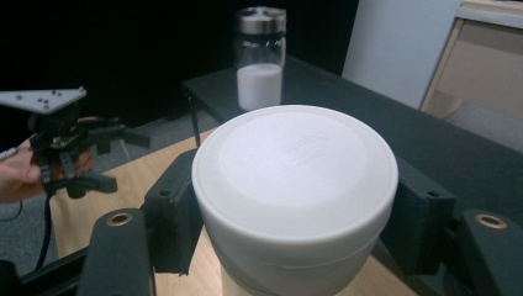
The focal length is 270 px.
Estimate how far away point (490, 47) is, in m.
1.250
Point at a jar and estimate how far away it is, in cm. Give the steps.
Position in the image: (259, 59)
Endpoints: (236, 58), (284, 58)
Span in pixels = 284 − 236 = 48 px
Physical span ≈ 4.4 cm
Distance from the camera = focal length × physical span / span in pixels = 270 × 4.4 / 48 = 24.8 cm
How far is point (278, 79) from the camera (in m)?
0.259
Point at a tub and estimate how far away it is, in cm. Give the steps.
Position in the image: (295, 191)
Endpoints: (197, 200), (394, 200)
Span in pixels = 394 − 197 = 197 px
Physical span ≈ 5.2 cm
Distance from the camera = focal length × physical span / span in pixels = 270 × 5.2 / 197 = 7.1 cm
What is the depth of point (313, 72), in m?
0.367
